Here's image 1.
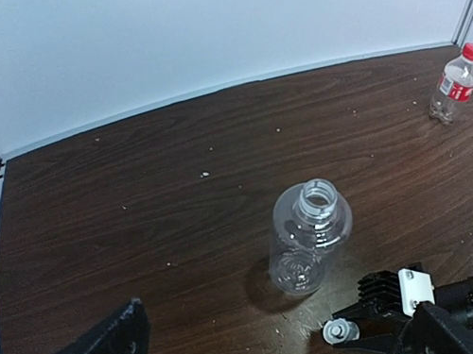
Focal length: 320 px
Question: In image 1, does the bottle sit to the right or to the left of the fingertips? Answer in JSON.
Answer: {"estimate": "right"}

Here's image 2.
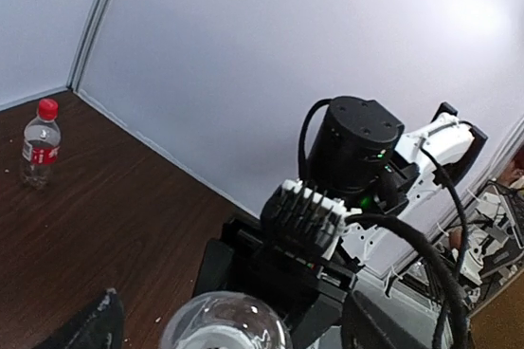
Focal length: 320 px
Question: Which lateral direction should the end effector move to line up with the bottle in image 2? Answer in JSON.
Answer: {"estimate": "left"}

